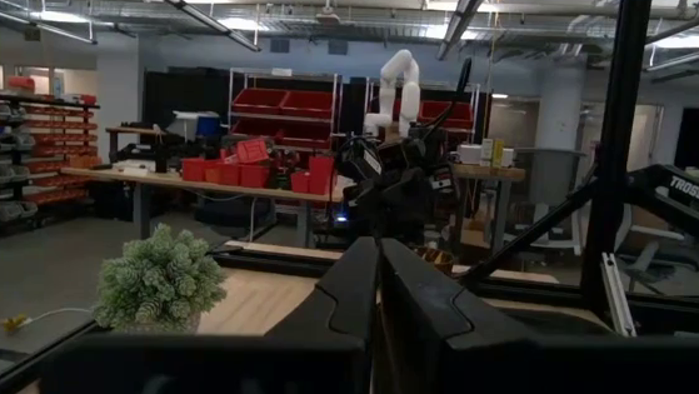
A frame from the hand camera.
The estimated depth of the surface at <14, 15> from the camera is 418.4 cm.
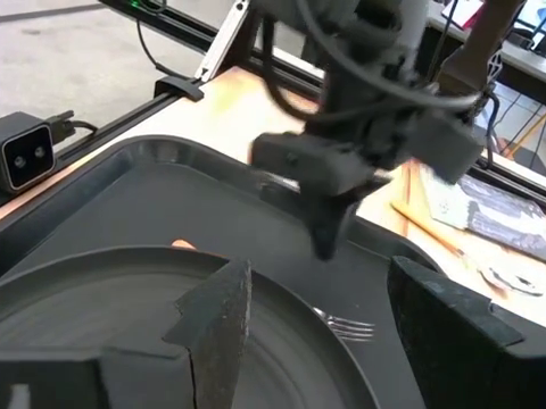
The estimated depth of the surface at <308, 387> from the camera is 24.9 cm.
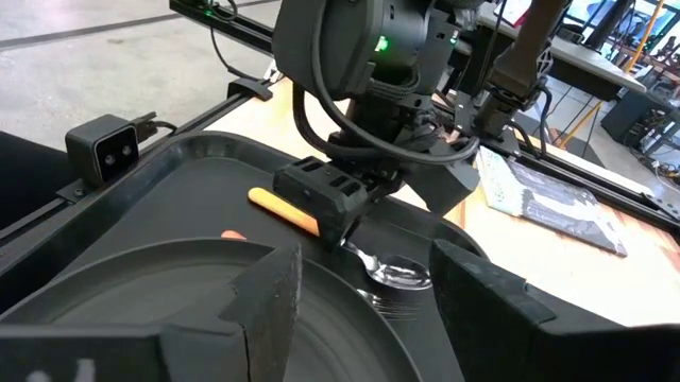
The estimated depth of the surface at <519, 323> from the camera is 6.5 cm.
